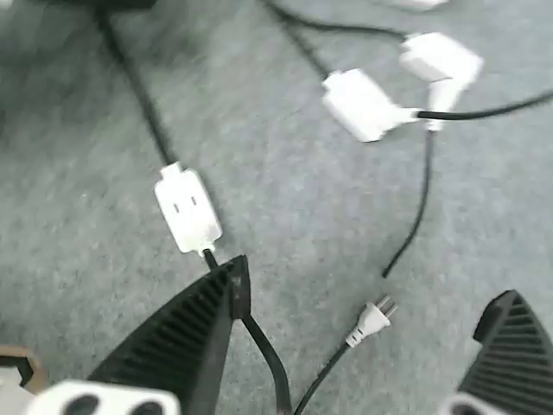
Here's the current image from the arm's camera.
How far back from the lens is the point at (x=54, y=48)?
about 0.24 m
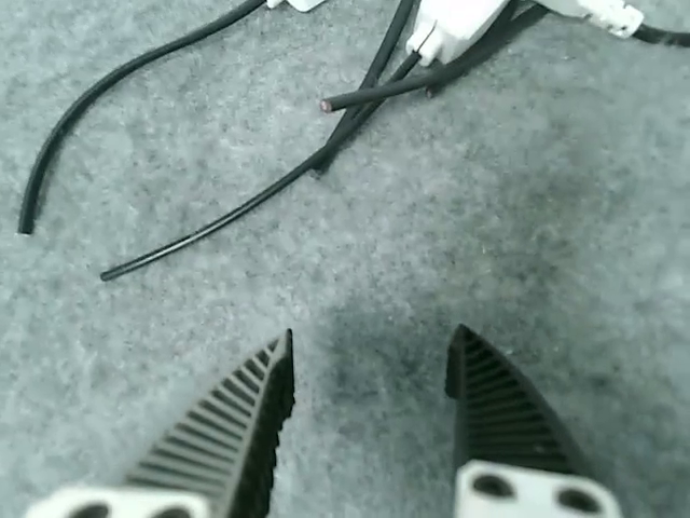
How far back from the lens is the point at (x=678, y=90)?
about 0.13 m
